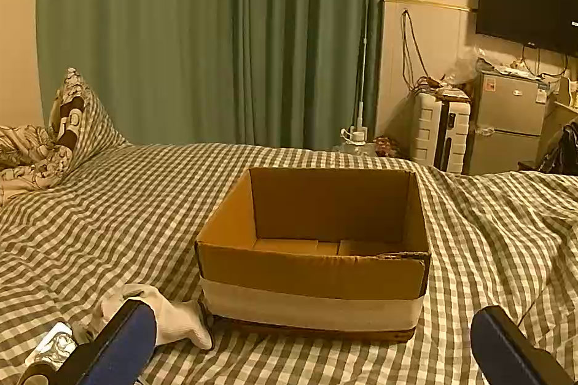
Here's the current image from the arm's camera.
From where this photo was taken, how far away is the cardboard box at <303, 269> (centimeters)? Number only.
32.4

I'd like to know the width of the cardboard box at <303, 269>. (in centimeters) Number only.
21.0

